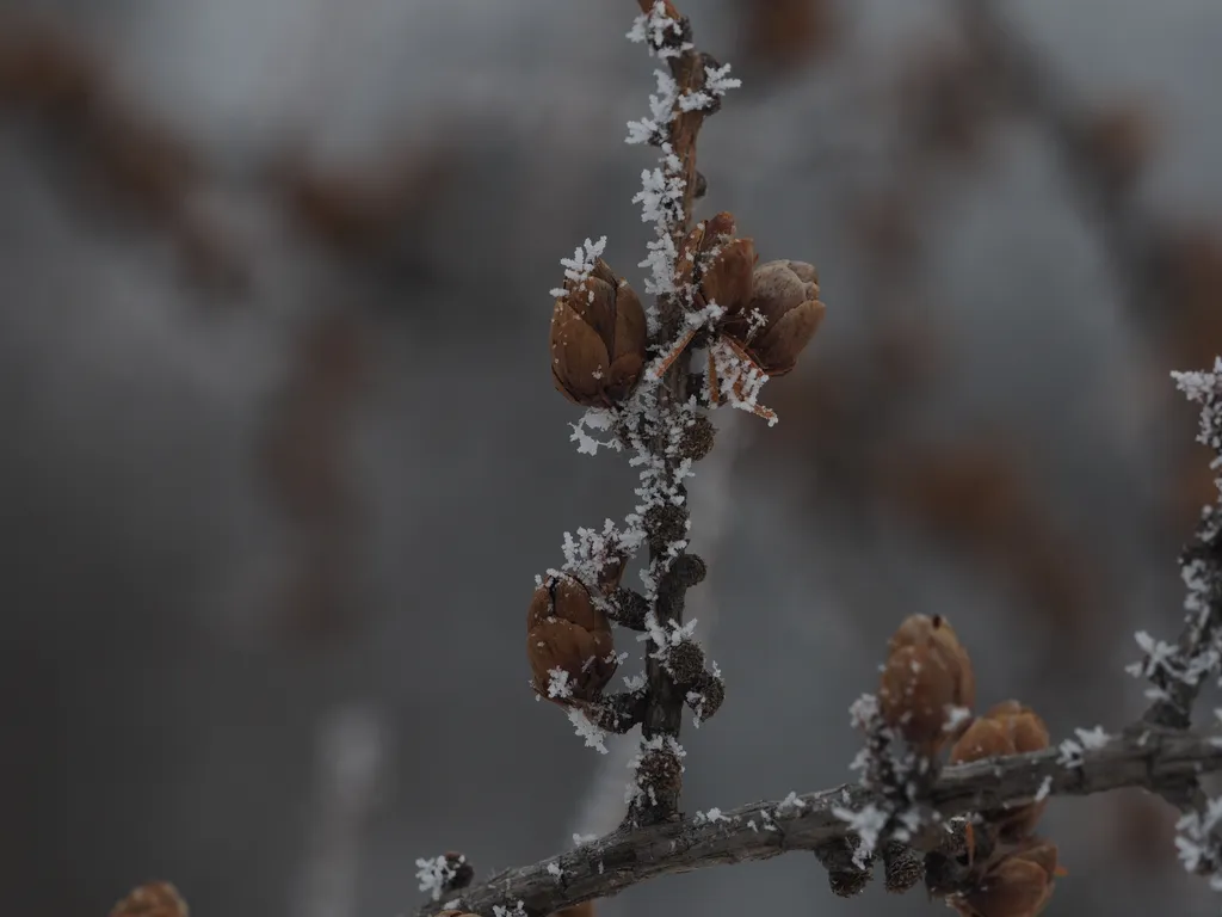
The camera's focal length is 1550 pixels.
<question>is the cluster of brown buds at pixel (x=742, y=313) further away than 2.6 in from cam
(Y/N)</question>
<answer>Y.</answer>
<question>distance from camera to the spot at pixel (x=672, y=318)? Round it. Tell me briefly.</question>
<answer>6 in, roughly.</answer>
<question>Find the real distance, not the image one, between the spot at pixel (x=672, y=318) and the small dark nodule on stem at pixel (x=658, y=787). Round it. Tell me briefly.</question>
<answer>2 in</answer>
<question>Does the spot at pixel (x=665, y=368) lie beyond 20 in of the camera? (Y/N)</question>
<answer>N.</answer>
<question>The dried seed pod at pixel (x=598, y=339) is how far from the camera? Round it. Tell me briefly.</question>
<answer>Looks like 6 in.</answer>
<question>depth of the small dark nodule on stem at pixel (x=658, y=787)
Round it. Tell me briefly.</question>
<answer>The camera is 6 in from the small dark nodule on stem at pixel (x=658, y=787).</answer>
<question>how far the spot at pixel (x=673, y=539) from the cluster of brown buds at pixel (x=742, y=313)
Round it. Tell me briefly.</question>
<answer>Around 1 in.</answer>
